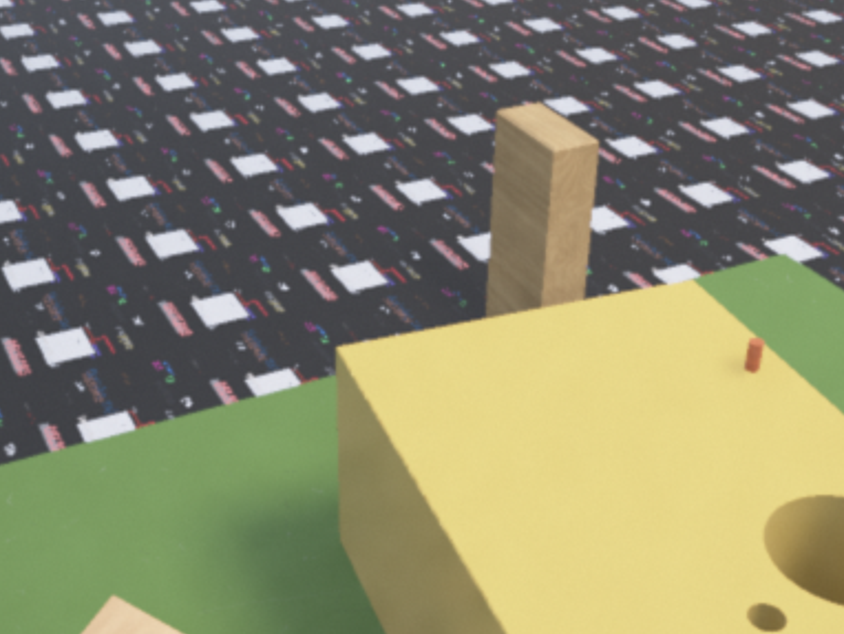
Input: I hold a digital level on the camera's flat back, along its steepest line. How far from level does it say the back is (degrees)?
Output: About 58 deg
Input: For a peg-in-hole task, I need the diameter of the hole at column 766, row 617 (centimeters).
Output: About 0.9 cm
